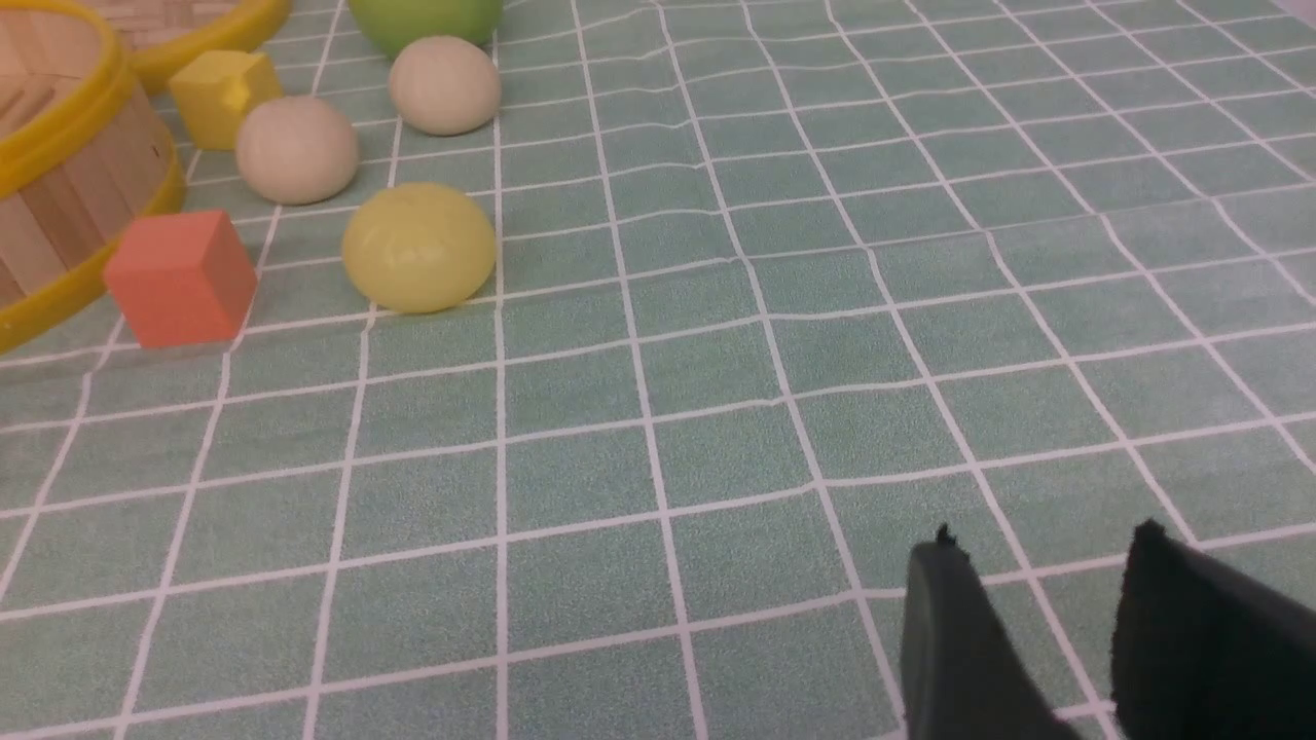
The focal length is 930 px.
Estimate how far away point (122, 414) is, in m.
0.323
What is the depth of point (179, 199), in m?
0.421
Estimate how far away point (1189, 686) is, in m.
0.102
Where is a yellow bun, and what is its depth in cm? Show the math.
Location: (418, 247)
Edge pixels: (342, 255), (495, 241)
Span in the image = √((495 − 342)² + (255 − 241)²) = 154 px
True span ≈ 5.5 cm
Depth = focal length × true span ÷ span in the image = 930 × 5.5 ÷ 154 = 33.2 cm
